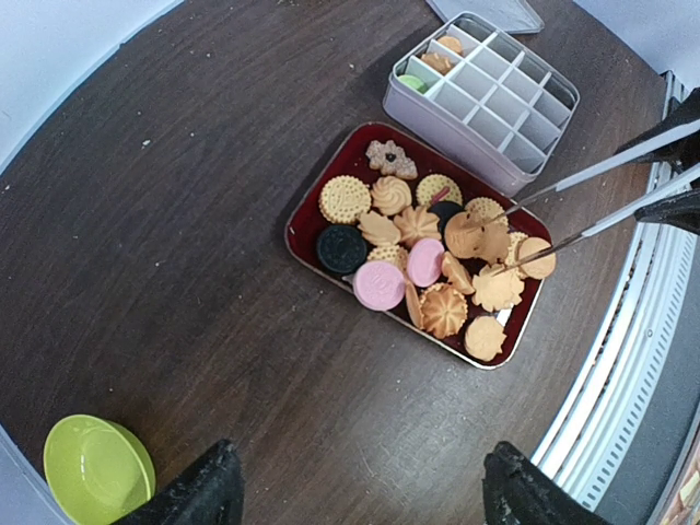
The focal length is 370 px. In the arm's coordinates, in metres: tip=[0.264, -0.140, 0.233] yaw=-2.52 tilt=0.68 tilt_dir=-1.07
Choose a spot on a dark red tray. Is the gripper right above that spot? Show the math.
Dark red tray: at (307, 223)
Where the gripper would land: (337, 396)
Offset right in the image ≈ -0.031 m
Offset up in the image ≈ 0.155 m
Image right, in the arm's axes = (cos(yaw), sin(yaw)) = (cos(-2.52), sin(-2.52)) = (-0.813, -0.582)
Image up, in the arm's axes = (-sin(yaw), cos(yaw)) = (0.582, -0.813)
Move = offset right · image right + offset up · image up = -0.031 · (-0.813, -0.582) + 0.155 · (0.582, -0.813) = (0.115, -0.108) m
Goal = tip + move = (0.264, -0.140) + (0.115, -0.108) = (0.379, -0.248) m
Distance to move = √(0.115² + (-0.108)²) = 0.158 m
Lined up (within 0.02 m)? 0.158 ≥ 0.02, so no
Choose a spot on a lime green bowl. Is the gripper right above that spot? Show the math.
Lime green bowl: at (98, 469)
Where the gripper would land: (337, 396)
Offset right in the image ≈ -0.228 m
Offset up in the image ≈ -0.090 m
Image right, in the arm's axes = (cos(yaw), sin(yaw)) = (cos(-2.52), sin(-2.52)) = (-0.813, -0.582)
Image up, in the arm's axes = (-sin(yaw), cos(yaw)) = (0.582, -0.813)
Move = offset right · image right + offset up · image up = -0.228 · (-0.813, -0.582) + (-0.090) · (0.582, -0.813) = (0.133, 0.206) m
Goal = tip + move = (0.264, -0.140) + (0.133, 0.206) = (0.397, 0.066) m
Distance to move = √(0.133² + 0.206²) = 0.245 m
Lined up (within 0.02 m)? 0.245 ≥ 0.02, so no
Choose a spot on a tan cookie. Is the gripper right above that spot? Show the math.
Tan cookie: at (346, 197)
Where the gripper would land: (337, 396)
Offset right in the image ≈ 0.003 m
Offset up in the image ≈ 0.180 m
Image right, in the arm's axes = (cos(yaw), sin(yaw)) = (cos(-2.52), sin(-2.52)) = (-0.813, -0.582)
Image up, in the arm's axes = (-sin(yaw), cos(yaw)) = (0.582, -0.813)
Move = offset right · image right + offset up · image up = 0.003 · (-0.813, -0.582) + 0.180 · (0.582, -0.813) = (0.102, -0.148) m
Goal = tip + move = (0.264, -0.140) + (0.102, -0.148) = (0.366, -0.288) m
Distance to move = √(0.102² + (-0.148)²) = 0.180 m
Lined up (within 0.02 m)? 0.180 ≥ 0.02, so no
